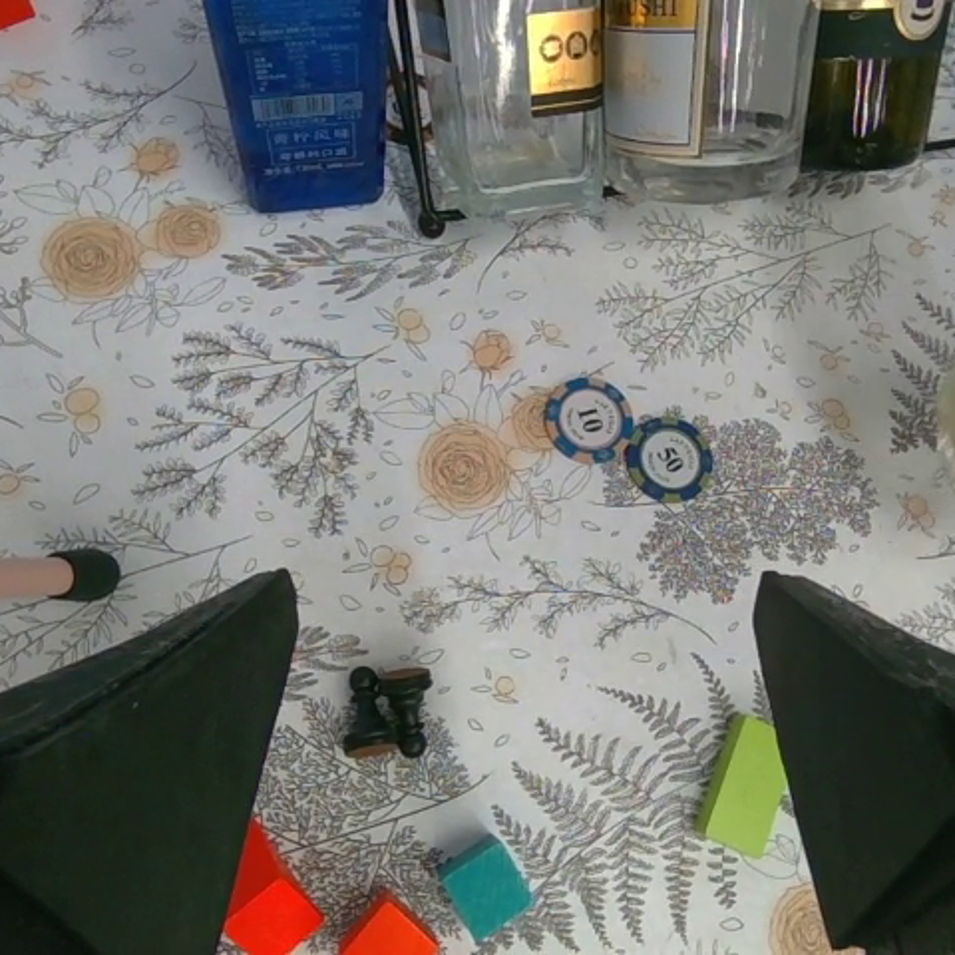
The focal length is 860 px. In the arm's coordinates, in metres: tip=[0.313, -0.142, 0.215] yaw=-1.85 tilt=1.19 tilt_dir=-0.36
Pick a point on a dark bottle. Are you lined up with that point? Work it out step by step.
Dark bottle: at (868, 64)
Where the gripper would land if it went straight down: (434, 688)
Gap right in the image ≈ 0.171 m
Gap up in the image ≈ 0.259 m
Image right, in the arm's axes = (cos(yaw), sin(yaw)) = (cos(-1.85), sin(-1.85)) = (-0.276, -0.961)
Image up, in the arm's axes = (-sin(yaw), cos(yaw)) = (0.961, -0.276)
Move = gap right × image right + gap up × image up = 0.171 × (-0.276, -0.961) + 0.259 × (0.961, -0.276) = (0.202, -0.236) m
New position = tip + move = (0.313, -0.142) + (0.202, -0.236) = (0.515, -0.378) m
Length of the move = √(0.202² + (-0.236)²) = 0.311 m
Lined up (within 0.02 m)? 0.311 ≥ 0.02, so no
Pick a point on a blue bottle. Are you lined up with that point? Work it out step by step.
Blue bottle: at (299, 48)
Where the gripper would land if it went straight down: (434, 688)
Gap right in the image ≈ -0.062 m
Gap up in the image ≈ 0.205 m
Image right, in the arm's axes = (cos(yaw), sin(yaw)) = (cos(-1.85), sin(-1.85)) = (-0.276, -0.961)
Image up, in the arm's axes = (-sin(yaw), cos(yaw)) = (0.961, -0.276)
Move = gap right × image right + gap up × image up = -0.062 × (-0.276, -0.961) + 0.205 × (0.961, -0.276) = (0.214, 0.003) m
New position = tip + move = (0.313, -0.142) + (0.214, 0.003) = (0.527, -0.139) m
Length of the move = √(0.214² + 0.003²) = 0.214 m
Lined up (within 0.02 m)? 0.214 ≥ 0.02, so no
